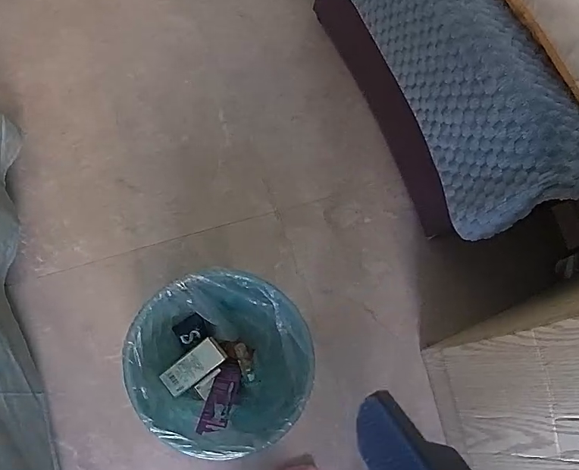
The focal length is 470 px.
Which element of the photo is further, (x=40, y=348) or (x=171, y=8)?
(x=171, y=8)

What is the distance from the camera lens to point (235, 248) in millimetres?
836

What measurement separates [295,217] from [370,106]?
0.340 metres

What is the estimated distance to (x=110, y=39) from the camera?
912 mm

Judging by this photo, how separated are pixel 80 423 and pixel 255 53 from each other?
2.748 feet

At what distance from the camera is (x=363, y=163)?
3.192 feet

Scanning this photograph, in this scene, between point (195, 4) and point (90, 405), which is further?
point (195, 4)

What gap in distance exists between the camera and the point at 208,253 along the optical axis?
0.819 m

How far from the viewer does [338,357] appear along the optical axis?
0.825m

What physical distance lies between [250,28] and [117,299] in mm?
687

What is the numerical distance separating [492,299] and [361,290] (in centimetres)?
33.7

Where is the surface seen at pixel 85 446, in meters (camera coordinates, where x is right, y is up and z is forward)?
(-0.330, -0.354, 0.665)

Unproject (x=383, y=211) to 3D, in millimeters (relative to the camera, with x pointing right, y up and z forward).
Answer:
(194, 49, 948)

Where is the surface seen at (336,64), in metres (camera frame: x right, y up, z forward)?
(0.125, 0.399, 1.048)

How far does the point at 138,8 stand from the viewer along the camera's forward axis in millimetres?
959

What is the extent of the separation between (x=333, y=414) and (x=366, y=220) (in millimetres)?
377

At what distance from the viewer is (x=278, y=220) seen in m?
0.876

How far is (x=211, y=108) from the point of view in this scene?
915 millimetres

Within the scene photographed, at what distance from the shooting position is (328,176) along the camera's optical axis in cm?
93.7

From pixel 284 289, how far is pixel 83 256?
0.362 meters
